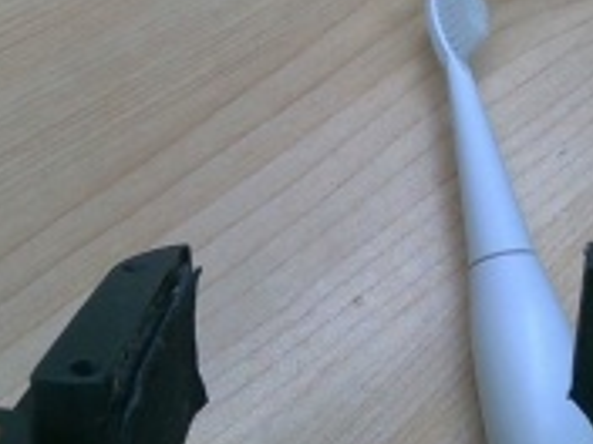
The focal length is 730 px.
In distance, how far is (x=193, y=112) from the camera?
0.675 feet

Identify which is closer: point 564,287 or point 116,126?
point 564,287

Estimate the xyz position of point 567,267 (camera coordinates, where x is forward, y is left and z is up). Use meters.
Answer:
(0.185, -0.069, -0.012)

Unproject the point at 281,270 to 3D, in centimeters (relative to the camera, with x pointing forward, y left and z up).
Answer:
(18.7, 0.4, -1.3)

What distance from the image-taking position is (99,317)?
0.267ft

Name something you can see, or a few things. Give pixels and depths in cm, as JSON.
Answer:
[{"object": "toothbrush handle", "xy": [547, 442], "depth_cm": 14.8}]

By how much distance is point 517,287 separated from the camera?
6.41 inches

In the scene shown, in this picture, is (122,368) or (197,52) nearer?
(122,368)

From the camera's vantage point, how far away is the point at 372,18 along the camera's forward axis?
217mm

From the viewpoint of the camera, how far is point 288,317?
182 millimetres

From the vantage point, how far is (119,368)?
0.241ft

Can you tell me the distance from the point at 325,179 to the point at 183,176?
3.8 cm

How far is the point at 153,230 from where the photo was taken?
19.2 cm

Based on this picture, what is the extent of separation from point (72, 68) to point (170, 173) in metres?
0.045

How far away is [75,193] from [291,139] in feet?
0.195

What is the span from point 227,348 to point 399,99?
3.31 inches

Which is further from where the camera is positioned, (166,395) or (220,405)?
(220,405)

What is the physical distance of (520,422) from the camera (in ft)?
0.498
